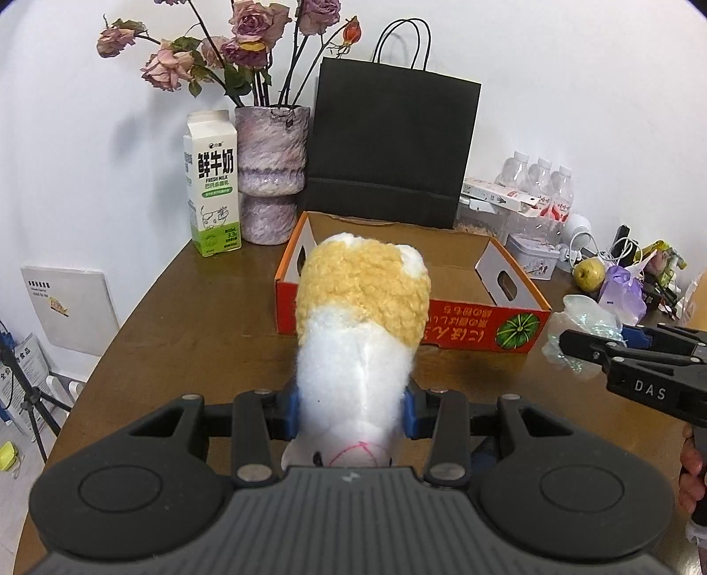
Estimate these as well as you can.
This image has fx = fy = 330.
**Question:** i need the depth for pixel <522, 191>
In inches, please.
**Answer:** ~22.3 inches

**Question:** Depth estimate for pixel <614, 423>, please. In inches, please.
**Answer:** ~11.2 inches

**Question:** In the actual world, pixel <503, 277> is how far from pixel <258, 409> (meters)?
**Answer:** ~0.472 meters

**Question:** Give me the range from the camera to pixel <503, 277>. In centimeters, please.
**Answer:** ~47.5 centimeters

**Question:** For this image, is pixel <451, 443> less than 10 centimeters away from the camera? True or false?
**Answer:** true

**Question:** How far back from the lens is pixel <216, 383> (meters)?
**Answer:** ~0.300 meters

